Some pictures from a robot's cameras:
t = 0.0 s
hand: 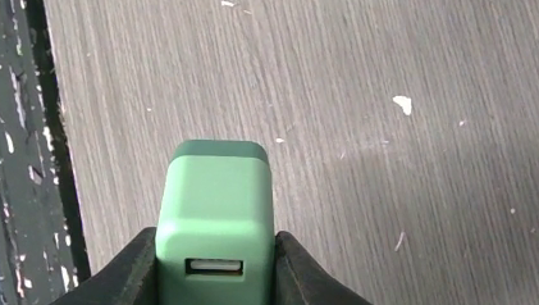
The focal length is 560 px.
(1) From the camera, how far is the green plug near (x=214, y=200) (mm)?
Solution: 121 millimeters.
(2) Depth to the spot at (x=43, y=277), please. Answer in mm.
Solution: 324 millimeters.
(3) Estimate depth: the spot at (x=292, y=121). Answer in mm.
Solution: 284 millimeters.
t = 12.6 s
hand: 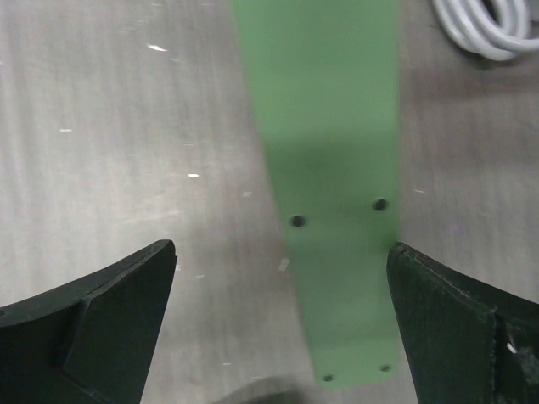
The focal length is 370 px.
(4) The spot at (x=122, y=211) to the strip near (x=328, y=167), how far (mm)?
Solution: 143 millimeters.
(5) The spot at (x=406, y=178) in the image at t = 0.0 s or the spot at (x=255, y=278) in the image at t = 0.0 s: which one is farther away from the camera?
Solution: The spot at (x=406, y=178) in the image at t = 0.0 s.
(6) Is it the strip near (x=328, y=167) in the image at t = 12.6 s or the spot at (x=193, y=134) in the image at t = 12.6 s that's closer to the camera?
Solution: The strip near (x=328, y=167) in the image at t = 12.6 s.
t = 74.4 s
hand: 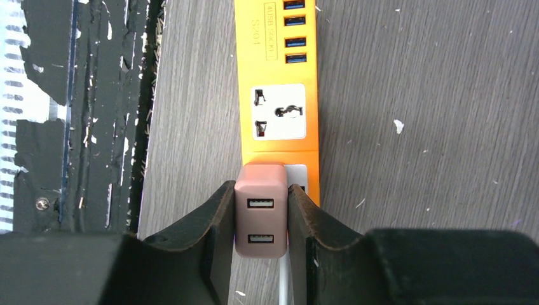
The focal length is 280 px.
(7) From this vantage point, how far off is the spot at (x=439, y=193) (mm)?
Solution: 206 millimeters.
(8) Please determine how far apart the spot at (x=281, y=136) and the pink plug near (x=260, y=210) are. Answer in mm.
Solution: 58 millimeters.
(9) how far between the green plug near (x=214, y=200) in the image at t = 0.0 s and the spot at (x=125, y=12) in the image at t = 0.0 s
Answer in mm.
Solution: 225 millimeters.
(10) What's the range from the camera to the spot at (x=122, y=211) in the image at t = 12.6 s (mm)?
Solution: 221 millimeters.
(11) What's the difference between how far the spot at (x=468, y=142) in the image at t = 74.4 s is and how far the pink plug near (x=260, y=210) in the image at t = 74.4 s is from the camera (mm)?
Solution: 73 millimeters.
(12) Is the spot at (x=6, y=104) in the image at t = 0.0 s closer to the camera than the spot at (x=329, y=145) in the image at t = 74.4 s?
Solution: No.
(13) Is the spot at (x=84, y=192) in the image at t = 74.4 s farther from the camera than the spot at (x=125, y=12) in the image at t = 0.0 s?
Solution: No.
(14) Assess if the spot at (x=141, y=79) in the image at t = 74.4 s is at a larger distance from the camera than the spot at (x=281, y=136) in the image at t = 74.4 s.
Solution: Yes.
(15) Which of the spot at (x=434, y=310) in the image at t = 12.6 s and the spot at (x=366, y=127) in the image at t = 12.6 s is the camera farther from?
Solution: The spot at (x=366, y=127) in the image at t = 12.6 s.
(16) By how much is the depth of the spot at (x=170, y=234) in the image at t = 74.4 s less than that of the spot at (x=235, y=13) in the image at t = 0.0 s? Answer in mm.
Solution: 217 millimeters.
